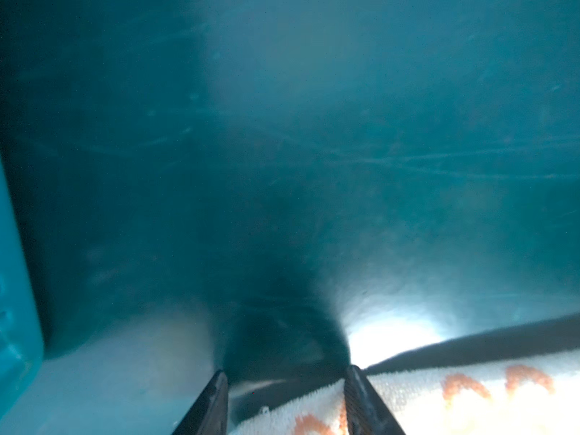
the point at [557, 307] camera distance: 9.1 centimeters
the point at [170, 218] depth from viewpoint: 8.5 centimeters
depth of the point at [341, 230]: 8.6 centimeters
3D distance between the point at [170, 218] and the point at [174, 325]: 3.8 centimeters
